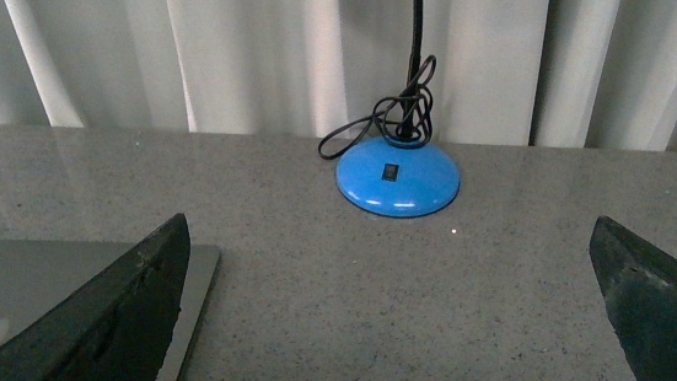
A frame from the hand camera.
<question>The blue desk lamp located at (x=397, y=176) is on the left or the right of the end effector?</question>
<answer>right</answer>
<question>In the wrist camera, up or down from the end effector centerline, how far is the laptop located at (x=20, y=293) in mm? Roughly is fine. Leave out the unit. Use signs: + is up.</question>
<answer>-262</answer>
<question>How far does the hand have to reach forward to get level with the laptop located at (x=20, y=293) in mm? Roughly is fine. Leave out the unit.</question>
<answer>203</answer>
<question>In the direction the gripper is pointing, how far off is the blue desk lamp located at (x=397, y=176) in mm? Roughly is fine. Leave out the unit.</question>
<answer>346</answer>
<question>Tell me the sideways distance I'd have to cover to line up with the laptop located at (x=20, y=293). Report lengths in mm. Roughly is fine. Leave out the unit. Count right as positive.</question>
<answer>-279</answer>
